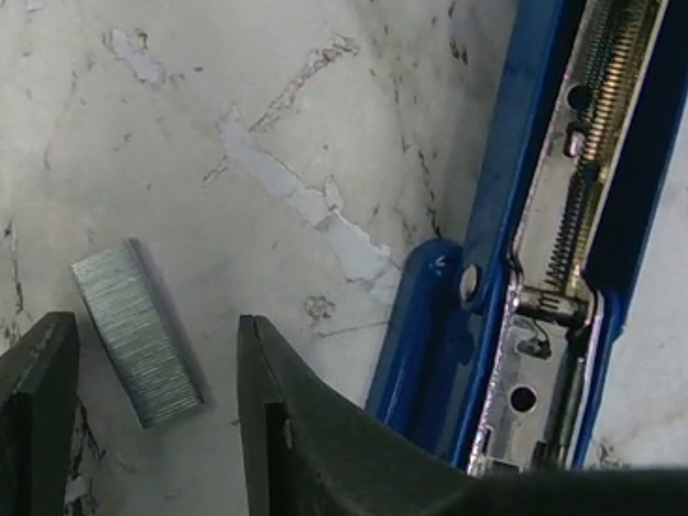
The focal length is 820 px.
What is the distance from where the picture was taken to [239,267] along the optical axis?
0.500ft

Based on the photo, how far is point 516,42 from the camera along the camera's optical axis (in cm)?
14.8

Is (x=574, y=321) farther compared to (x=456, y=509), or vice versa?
(x=574, y=321)

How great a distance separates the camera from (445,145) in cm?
15.8

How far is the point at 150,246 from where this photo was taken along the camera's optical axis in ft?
0.491

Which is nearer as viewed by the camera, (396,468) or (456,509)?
(456,509)

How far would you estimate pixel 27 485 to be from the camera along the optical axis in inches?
3.40

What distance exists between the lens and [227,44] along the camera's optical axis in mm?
150

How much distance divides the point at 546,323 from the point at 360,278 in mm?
35

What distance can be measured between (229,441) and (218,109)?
0.063 meters

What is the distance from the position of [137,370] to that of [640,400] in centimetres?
9.5

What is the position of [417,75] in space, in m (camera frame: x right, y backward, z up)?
(0.013, -0.157, 0.034)

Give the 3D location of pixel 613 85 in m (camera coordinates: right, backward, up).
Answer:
(0.042, -0.139, 0.028)

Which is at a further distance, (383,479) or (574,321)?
(574,321)

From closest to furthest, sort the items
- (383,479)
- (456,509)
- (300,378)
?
(456,509) < (383,479) < (300,378)

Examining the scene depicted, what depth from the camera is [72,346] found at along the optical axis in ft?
0.422

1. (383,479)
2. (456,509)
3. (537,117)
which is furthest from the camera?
(537,117)

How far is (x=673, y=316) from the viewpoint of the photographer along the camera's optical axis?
0.549 feet

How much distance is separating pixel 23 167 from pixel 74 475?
5.9 cm

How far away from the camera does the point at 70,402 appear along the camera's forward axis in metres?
0.116

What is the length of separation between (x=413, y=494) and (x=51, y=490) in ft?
0.170

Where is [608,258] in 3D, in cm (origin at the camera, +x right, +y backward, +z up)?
(4.1, -13.9, 0.0)

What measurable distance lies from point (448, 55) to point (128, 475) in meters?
0.100
